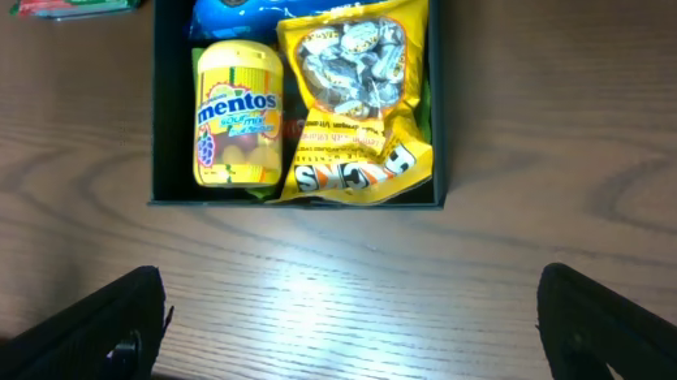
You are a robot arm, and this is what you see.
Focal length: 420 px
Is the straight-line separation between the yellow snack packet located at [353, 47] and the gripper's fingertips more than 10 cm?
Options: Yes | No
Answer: Yes
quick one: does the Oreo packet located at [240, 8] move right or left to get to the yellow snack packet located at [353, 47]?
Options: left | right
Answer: right
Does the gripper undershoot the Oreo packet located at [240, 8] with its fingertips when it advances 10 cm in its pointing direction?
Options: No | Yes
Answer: Yes
